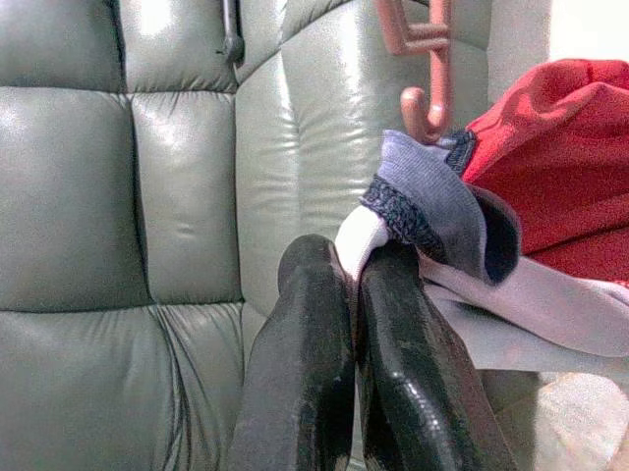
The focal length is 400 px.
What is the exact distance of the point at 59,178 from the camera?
34.16 inches

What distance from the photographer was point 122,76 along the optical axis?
0.938 m

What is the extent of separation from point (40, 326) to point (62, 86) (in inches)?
21.76

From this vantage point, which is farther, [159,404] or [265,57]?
[159,404]

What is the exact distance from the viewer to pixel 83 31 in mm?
884

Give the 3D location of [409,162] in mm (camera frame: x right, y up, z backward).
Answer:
(19, 15, -80)

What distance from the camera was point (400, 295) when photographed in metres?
0.069

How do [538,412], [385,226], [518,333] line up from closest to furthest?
[385,226] < [518,333] < [538,412]

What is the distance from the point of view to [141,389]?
2.968 ft

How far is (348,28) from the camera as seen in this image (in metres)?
0.565

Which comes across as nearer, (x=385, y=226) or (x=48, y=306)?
(x=385, y=226)

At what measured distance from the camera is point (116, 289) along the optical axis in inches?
36.97

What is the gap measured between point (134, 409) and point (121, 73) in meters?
0.795

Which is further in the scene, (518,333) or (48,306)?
(48,306)

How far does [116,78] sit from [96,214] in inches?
13.04

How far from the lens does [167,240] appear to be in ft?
3.074

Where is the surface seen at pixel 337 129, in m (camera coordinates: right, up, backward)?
(0.031, 0.158, -0.583)

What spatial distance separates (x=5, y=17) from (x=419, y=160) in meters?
1.119

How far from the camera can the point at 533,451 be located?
2.596 feet

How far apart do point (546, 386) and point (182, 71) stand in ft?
3.424

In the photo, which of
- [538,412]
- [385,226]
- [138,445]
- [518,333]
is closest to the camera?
[385,226]

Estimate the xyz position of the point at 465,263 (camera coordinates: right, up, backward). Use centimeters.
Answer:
(3.3, -0.6, -8.8)

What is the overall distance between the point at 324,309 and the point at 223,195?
0.893 meters
